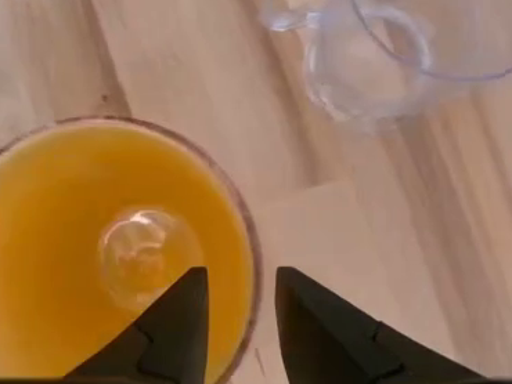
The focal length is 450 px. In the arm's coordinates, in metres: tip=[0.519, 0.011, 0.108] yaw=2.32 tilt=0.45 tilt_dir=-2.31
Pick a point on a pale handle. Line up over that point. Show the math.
Pale handle: at (284, 17)
Going straight down, the gripper lands at: (236, 264)
Gap right in the picture ~ 0.025 m
Gap up in the picture ~ 0.123 m
Picture right, in the arm's axes = (cos(yaw), sin(yaw)) = (cos(2.32), sin(2.32)) = (-0.681, 0.732)
Picture up, in the arm's axes = (-sin(yaw), cos(yaw)) = (-0.732, -0.681)
Move = gap right * picture right + gap up * picture up = 0.025 * (-0.681, 0.732) + 0.123 * (-0.732, -0.681) = (-0.107, -0.065) m
New position = tip + move = (0.519, 0.011) + (-0.107, -0.065) = (0.412, -0.054) m
Distance to move = sqrt((-0.107)**2 + (-0.065)**2) = 0.125 m
Lined up to begin with (within 0.02 m)? 0.125 >= 0.02, so no
